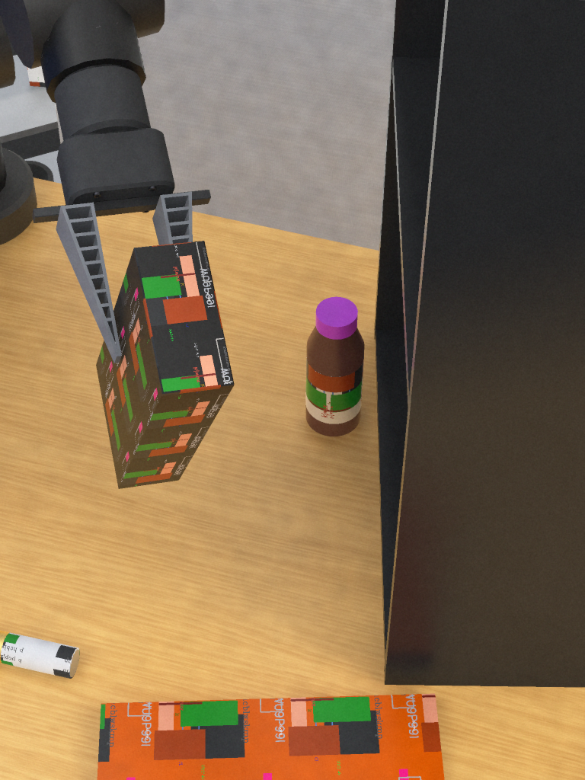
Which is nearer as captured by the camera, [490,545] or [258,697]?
[490,545]

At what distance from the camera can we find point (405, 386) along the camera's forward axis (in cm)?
121.2

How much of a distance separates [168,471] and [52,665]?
0.559 feet

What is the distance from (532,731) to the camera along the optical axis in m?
1.03

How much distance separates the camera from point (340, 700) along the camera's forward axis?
40.38 inches

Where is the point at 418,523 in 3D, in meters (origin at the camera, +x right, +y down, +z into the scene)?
(0.073, 0.078, 0.914)

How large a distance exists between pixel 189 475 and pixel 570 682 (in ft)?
1.04

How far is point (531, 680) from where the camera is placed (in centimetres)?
104.5

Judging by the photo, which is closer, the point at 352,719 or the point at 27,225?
the point at 352,719

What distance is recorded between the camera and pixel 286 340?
1.26 meters

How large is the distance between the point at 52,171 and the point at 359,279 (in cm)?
134.7

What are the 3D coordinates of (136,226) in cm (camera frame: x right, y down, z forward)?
(-13.4, -14.0, 134.6)

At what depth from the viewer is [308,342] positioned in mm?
1143

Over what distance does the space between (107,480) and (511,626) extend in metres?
0.33

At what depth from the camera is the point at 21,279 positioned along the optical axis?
4.274ft

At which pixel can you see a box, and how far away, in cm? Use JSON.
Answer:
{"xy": [164, 364], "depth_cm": 82.4}

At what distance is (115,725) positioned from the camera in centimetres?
101.3
